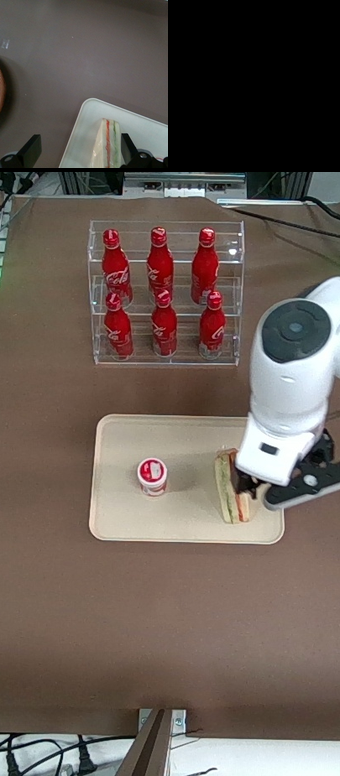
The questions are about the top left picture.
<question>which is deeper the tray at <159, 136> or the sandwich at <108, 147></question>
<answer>the tray</answer>
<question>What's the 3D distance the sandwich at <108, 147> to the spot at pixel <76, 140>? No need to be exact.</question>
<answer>~11 cm</answer>
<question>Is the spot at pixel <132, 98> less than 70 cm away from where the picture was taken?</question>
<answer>yes</answer>
